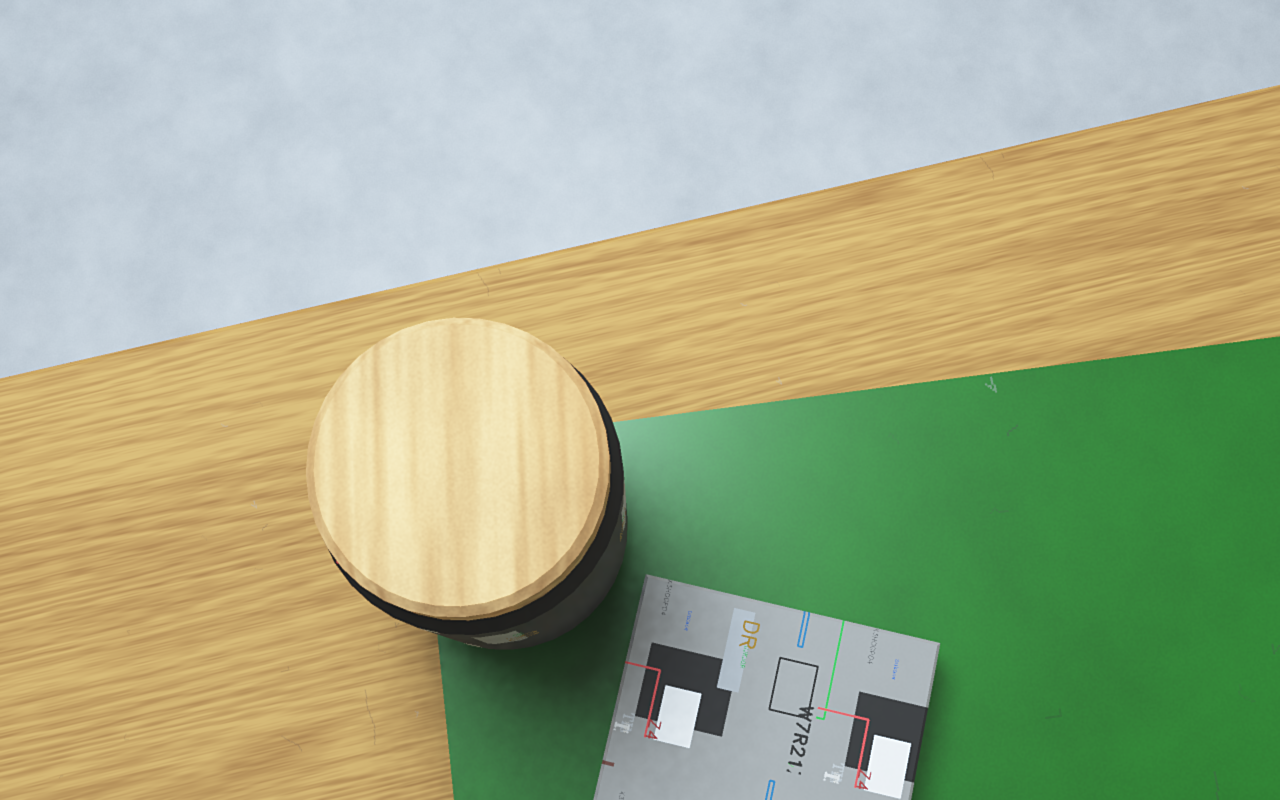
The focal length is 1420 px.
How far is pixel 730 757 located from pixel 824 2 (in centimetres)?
85.3

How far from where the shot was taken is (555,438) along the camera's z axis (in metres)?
0.285

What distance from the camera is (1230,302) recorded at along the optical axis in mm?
410

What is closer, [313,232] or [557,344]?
[557,344]

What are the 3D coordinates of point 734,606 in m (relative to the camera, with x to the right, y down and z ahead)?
(0.025, 0.054, 0.369)

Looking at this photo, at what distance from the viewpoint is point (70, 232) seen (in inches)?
42.03

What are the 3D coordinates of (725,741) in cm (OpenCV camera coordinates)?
(2.2, 8.7, 36.2)

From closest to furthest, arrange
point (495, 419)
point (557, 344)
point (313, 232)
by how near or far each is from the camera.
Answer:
1. point (495, 419)
2. point (557, 344)
3. point (313, 232)

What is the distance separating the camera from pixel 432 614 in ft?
0.916

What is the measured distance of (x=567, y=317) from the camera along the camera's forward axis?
1.343ft

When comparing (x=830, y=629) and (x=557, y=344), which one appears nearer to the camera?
(x=830, y=629)

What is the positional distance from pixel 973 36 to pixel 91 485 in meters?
0.868

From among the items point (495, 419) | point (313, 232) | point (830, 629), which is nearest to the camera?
point (495, 419)

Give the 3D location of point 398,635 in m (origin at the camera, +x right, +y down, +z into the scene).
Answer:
(-0.066, 0.065, 0.391)

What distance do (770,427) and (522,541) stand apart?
13.6 cm

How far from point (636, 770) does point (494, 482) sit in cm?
11.4

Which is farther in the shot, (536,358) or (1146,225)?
(1146,225)

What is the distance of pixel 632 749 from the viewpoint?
1.187 feet

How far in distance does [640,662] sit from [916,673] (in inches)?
2.79

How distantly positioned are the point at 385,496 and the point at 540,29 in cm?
87.5

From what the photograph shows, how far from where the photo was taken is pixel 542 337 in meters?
0.408

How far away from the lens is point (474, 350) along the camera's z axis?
28.8cm

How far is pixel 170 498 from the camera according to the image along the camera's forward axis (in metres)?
0.399
